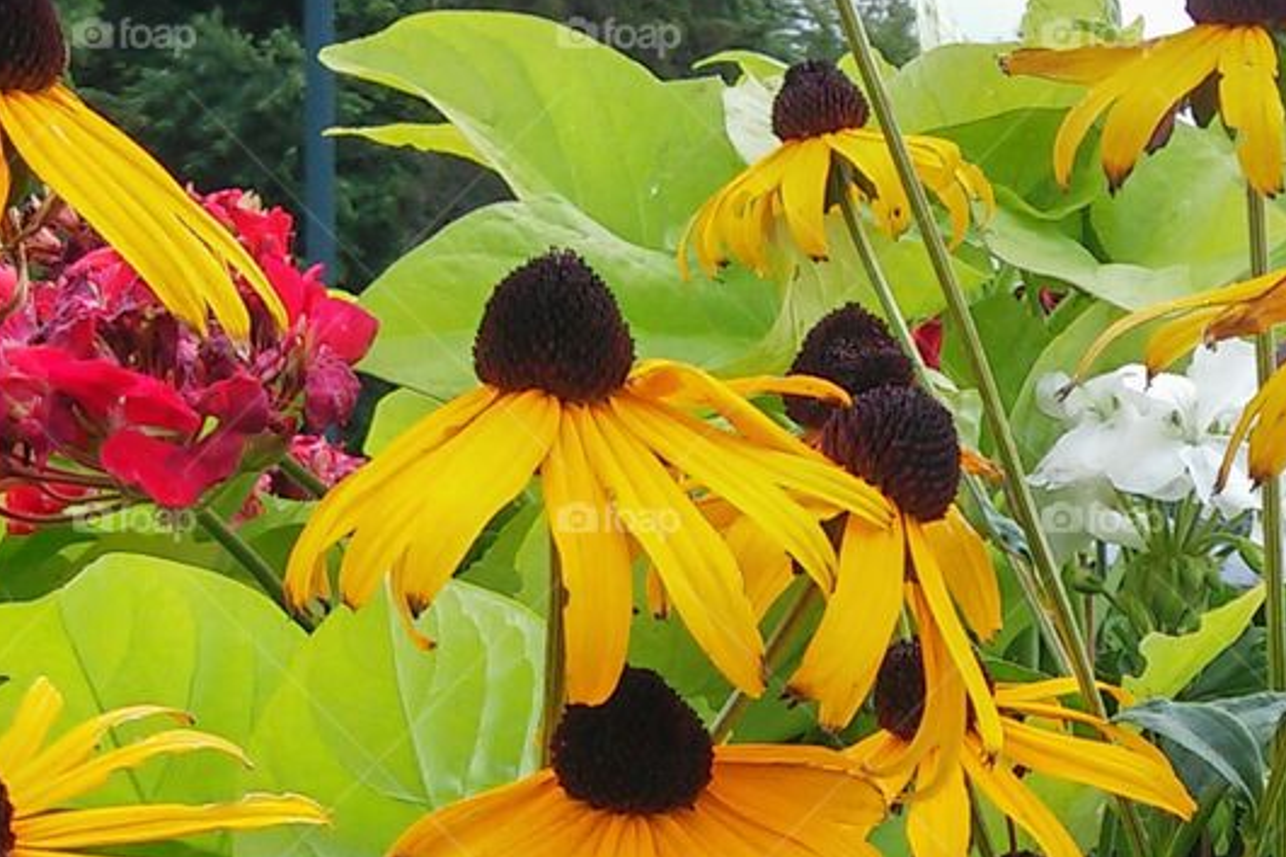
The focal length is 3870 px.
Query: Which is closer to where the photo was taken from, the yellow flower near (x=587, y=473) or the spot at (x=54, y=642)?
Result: The yellow flower near (x=587, y=473)
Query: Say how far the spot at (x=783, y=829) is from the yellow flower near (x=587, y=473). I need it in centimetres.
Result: Approx. 6.4 centimeters
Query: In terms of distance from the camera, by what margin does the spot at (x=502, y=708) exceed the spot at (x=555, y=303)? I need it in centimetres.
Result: Approx. 23.2 centimeters
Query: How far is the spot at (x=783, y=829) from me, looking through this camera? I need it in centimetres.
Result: Approx. 58.9 centimeters
